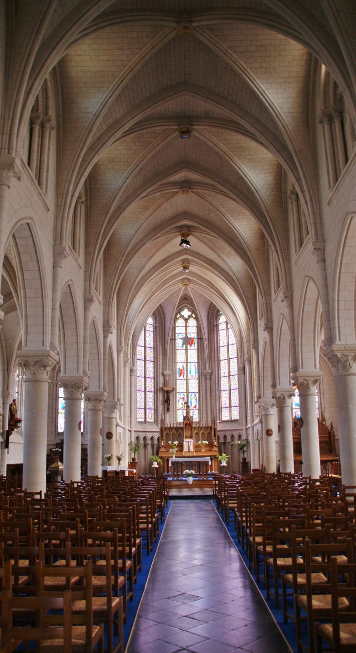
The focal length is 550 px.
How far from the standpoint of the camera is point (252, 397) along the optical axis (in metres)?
36.1

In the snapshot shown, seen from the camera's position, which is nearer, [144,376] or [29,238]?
[29,238]

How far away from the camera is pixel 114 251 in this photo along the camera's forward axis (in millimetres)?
27891

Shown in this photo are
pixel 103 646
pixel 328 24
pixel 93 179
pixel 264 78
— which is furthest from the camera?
pixel 93 179

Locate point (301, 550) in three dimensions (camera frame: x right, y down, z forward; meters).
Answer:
(1.29, 2.34, 5.78)

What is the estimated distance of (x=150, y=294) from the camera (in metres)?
39.3

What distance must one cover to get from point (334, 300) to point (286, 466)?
10.4 metres

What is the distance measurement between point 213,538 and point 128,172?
1521 centimetres

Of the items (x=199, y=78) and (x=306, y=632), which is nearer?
(x=306, y=632)

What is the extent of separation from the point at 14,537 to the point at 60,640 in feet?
5.44

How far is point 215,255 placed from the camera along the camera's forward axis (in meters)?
34.5

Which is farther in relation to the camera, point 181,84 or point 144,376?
point 144,376

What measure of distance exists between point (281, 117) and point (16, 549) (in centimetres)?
1609

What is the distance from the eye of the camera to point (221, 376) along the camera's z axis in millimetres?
44312

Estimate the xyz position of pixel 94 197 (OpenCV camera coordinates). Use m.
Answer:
(-3.43, -5.32, 22.86)

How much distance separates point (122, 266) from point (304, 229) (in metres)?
11.0

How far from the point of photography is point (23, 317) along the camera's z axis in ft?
52.6

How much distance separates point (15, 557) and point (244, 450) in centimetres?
3177

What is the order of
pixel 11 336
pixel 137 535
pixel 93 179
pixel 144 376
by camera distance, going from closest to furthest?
1. pixel 137 535
2. pixel 93 179
3. pixel 11 336
4. pixel 144 376

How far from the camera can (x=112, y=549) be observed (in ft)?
20.6

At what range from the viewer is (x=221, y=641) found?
581 cm

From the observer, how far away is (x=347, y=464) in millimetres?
15609

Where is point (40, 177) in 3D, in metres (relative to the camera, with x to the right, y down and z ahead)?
(-3.96, -4.30, 15.99)
